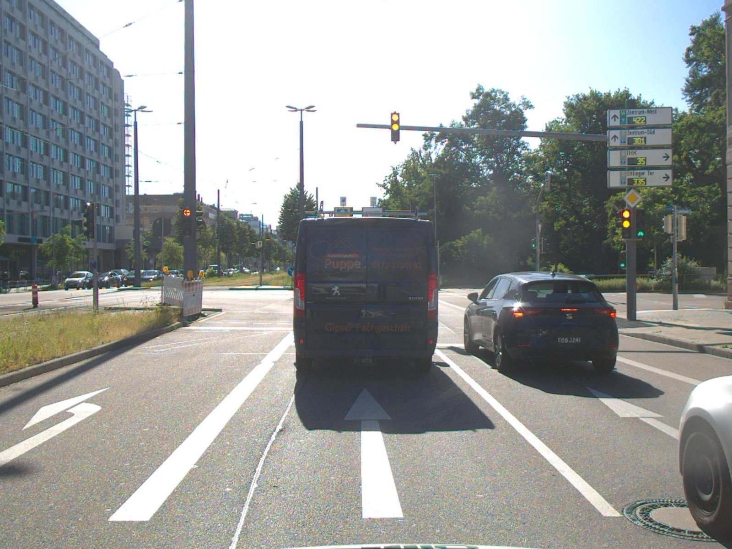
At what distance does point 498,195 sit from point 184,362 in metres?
52.4

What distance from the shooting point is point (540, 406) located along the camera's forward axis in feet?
26.8

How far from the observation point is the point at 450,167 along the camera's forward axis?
7082 cm

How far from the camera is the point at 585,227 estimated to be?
76049mm

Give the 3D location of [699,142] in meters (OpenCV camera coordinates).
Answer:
(20.27, -7.64, 44.50)

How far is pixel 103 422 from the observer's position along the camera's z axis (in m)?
7.39

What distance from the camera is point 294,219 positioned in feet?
191

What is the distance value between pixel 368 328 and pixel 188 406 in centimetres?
289

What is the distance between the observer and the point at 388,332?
1014 cm

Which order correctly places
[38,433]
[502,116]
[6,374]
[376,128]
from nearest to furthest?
[38,433]
[6,374]
[376,128]
[502,116]

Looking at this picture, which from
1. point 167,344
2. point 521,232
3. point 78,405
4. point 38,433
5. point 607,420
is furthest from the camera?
point 521,232

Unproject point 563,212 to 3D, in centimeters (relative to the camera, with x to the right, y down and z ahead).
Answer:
(2039, -606, 7578)

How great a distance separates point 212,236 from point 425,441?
75334 millimetres

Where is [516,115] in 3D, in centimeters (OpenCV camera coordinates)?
(1450, -1457, 7076)

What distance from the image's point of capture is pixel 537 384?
9.76 meters

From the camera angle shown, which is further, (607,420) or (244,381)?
(244,381)

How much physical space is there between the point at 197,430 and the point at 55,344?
669 centimetres

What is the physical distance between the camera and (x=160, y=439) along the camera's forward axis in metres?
6.62

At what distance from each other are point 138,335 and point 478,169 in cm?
6293

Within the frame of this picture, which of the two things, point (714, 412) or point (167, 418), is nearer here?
point (714, 412)

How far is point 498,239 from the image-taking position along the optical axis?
61397 mm

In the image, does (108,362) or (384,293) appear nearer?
(384,293)

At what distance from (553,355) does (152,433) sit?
5823 millimetres
